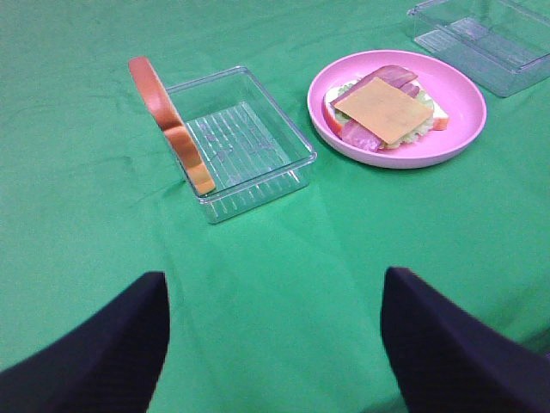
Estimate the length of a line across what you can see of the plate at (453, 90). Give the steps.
True size ≈ 20.7 cm
Opposite edges: (308, 109), (485, 109)
Size in pixels = 485 − 308 = 177 px
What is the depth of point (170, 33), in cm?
70.9
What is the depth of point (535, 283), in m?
0.387
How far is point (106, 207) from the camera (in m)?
0.466
